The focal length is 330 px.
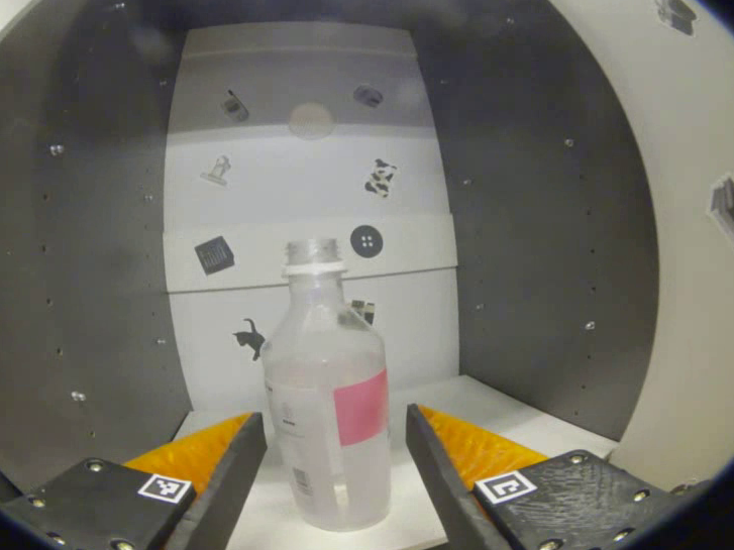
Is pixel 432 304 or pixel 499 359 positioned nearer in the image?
pixel 499 359

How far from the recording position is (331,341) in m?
0.14

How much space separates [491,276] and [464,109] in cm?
23.9

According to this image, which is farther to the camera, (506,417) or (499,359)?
(499,359)

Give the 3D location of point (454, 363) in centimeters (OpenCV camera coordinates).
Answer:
(12.8, 14.6, 43.9)

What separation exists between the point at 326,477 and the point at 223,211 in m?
0.34

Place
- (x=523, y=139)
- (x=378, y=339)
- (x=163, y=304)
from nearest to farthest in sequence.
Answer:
(x=378, y=339), (x=523, y=139), (x=163, y=304)

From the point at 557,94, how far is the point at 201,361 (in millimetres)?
503

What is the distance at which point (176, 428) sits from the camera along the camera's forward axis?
0.27 m

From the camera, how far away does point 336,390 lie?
0.14m

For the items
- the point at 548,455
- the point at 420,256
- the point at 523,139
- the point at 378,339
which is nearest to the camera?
the point at 378,339

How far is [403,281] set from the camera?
1.348ft

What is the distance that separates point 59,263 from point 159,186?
22.7cm

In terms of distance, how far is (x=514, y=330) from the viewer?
329mm

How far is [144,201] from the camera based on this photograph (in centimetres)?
27.1

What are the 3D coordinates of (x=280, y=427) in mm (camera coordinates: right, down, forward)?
(-41, 89, 142)

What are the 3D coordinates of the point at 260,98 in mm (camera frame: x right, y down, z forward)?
(-142, -276, 365)

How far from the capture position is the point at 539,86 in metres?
0.22

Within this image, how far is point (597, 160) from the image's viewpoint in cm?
19.2

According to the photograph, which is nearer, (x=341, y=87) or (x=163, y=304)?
(x=163, y=304)

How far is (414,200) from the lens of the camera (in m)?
0.41

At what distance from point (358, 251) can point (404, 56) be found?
390 mm

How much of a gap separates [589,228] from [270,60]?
484mm
